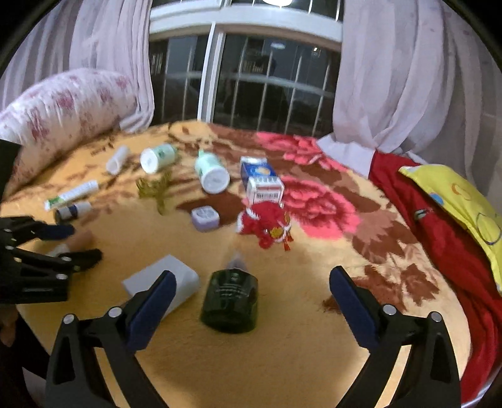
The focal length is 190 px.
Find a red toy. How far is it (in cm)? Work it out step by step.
Position in the image: (265, 220)
Endpoints: (236, 222), (290, 227)
Apparent size = sqrt((290 - 236)^2 + (227 - 222)^2) = 54 px
Real size: about 6.3 cm
Distance = focal length * real size / apparent size = 190 * 6.3 / 54 = 22.2 cm
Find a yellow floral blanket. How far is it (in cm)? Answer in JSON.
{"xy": [302, 357], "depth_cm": 10.8}
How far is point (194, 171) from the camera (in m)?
0.35
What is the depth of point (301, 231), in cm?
26.7
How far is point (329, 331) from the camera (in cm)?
12.7
